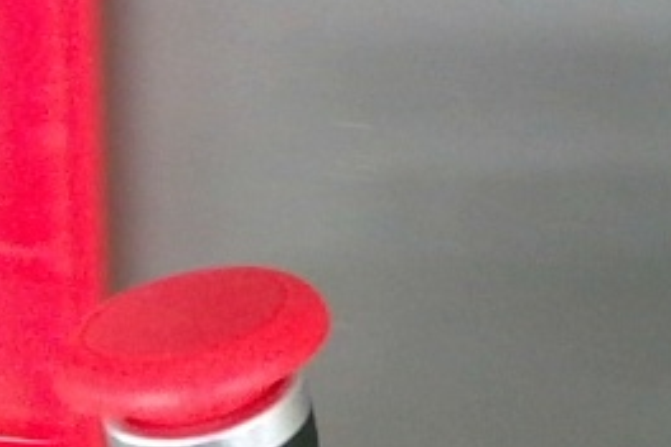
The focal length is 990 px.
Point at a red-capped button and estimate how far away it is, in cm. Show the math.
Position in the image: (194, 349)
Opposite edges: (62, 371), (325, 331)
Size in pixels = sqrt((325 - 62)^2 + (371 - 331)^2) = 266 px
Actual size ≈ 3.6 cm
Distance = focal length * actual size / size in pixels = 990 * 3.6 / 266 = 13.4 cm
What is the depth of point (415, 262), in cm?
39.4
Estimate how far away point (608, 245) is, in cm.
38.8
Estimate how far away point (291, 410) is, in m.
0.134
